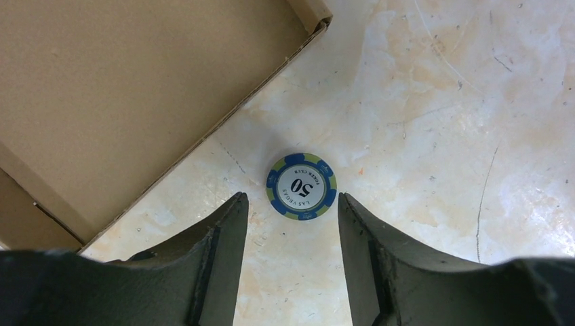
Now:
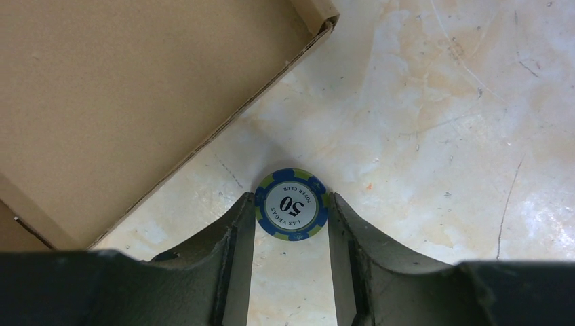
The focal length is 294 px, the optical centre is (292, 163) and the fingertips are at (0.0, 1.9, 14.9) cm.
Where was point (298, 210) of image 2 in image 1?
[307, 191]
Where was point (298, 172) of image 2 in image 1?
[308, 156]
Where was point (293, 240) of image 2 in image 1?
[302, 220]
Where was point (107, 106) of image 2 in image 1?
[120, 99]
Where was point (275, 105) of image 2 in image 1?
[275, 97]
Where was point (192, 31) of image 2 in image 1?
[199, 29]
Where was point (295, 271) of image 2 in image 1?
[294, 250]
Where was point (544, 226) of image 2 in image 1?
[518, 206]
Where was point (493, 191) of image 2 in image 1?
[472, 175]
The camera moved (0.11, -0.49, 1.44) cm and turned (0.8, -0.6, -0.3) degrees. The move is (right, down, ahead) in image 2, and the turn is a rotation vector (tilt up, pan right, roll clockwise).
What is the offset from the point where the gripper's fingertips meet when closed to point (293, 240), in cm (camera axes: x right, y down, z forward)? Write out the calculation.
In image 1: (302, 220)
Lens distortion: small
Without the rotation = (302, 220) rotated by (-0.8, 0.6, 0.3) degrees = (305, 224)
Shift in y = 224 - 240 = -16 px
Pixels from centre = 224 - 163 = 61 px
Depth = (focal length × move down - pixels from centre × move ahead) / shift = (294 × (-0.49) - 61 × 1.44) / (-16) = (-144.06 - 87.84) / (-16) = -231.9 / (-16) = 14.5 cm
Right of the camera = (x - centre x) × depth / focal length = (293 - 292) × 14.5 / 294 = 0.0 cm
Down from the camera = (y - centre y) × depth / focal length = (240 - 163) × 14.5 / 294 = 3.8 cm
From the fingertips = (right, down, depth) - fingertips = (0.0, 3.8, 14.5) - (0.0, 1.9, 14.9) = (0.0, 1.9, -0.4) cm
If I closed now, would that point be between the fingertips? yes
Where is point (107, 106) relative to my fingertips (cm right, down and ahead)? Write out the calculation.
In image 1: (120, 99)
Lens distortion: small
Without the rotation = (120, 99) rotated by (-0.8, 0.6, 0.3) degrees = (125, 103)
Shift in x = 125 - 107 = 18 px
Pixels from centre = 125 - 292 = -167 px
Depth = (focal length × move right - pixels from centre × move ahead) / shift = (294 × 0.11 - (-167) × 1.44) / 18 = (32.34 - (-240.48)) / 18 = 272.82 / 18 = 15.2 cm
Right of the camera = (x - centre x) × depth / focal length = (107 - 292) × 15.2 / 294 = -9.6 cm
Down from the camera = (y - centre y) × depth / focal length = (106 - 163) × 15.2 / 294 = -2.9 cm
From the fingertips = (right, down, depth) - fingertips = (-9.6, -2.9, 15.2) - (0.0, 1.9, 14.9) = (-9.6, -4.8, 0.3) cm
If I closed now, would that point be between the fingertips? no
